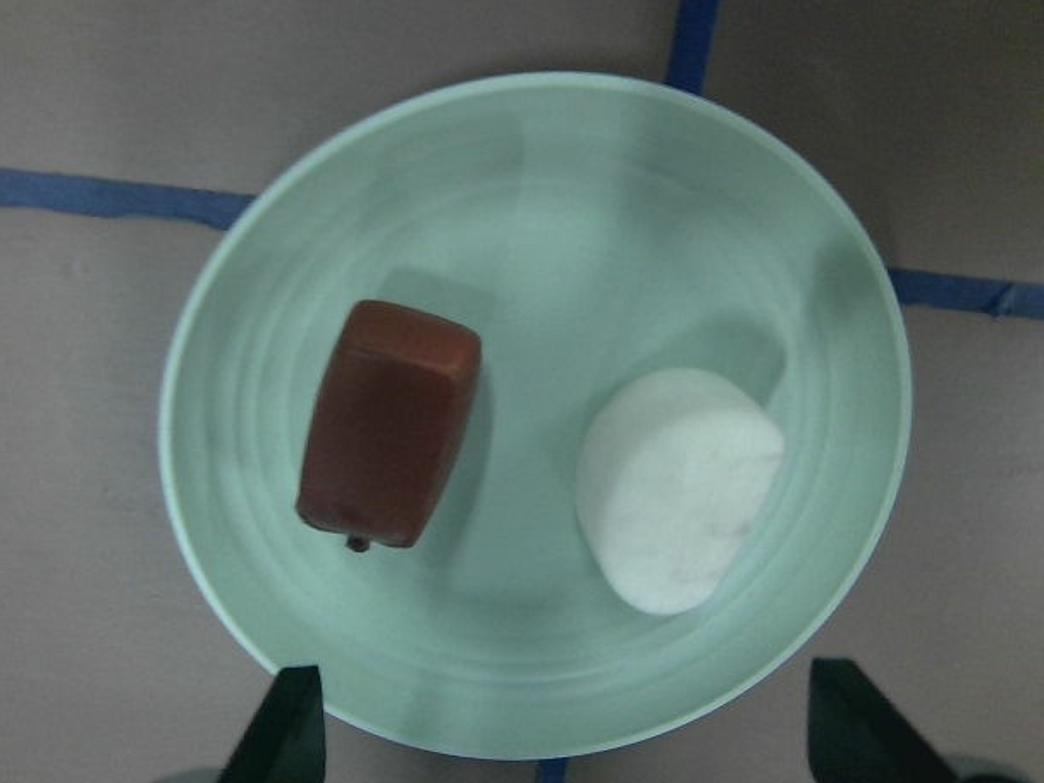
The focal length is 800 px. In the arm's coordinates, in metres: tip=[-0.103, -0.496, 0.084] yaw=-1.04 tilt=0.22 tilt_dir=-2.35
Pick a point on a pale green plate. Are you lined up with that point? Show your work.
Pale green plate: pixel (618, 231)
Spot straight below the gripper: (524, 501)
Gap right in the image ≈ 0.025 m
Gap up in the image ≈ 0.079 m
Image right, in the arm's axes = (cos(yaw), sin(yaw)) = (cos(-1.04), sin(-1.04)) = (0.506, -0.862)
Image up, in the arm's axes = (-sin(yaw), cos(yaw)) = (0.862, 0.506)
Move = gap right × image right + gap up × image up = 0.025 × (0.506, -0.862) + 0.079 × (0.862, 0.506) = (0.081, 0.018) m
Target = tip + move = (-0.103, -0.496) + (0.081, 0.018) = (-0.022, -0.478) m
Length of the move = √(0.081² + 0.018²) = 0.083 m
Lined up (within 0.02 m)? 0.083 ≥ 0.02, so no
